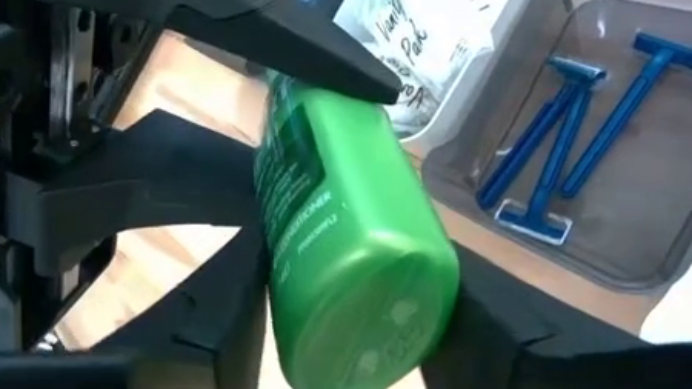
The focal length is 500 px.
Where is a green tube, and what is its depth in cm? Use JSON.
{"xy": [365, 272], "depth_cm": 7.4}
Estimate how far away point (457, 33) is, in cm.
30.4
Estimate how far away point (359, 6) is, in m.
0.403
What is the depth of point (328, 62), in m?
0.105
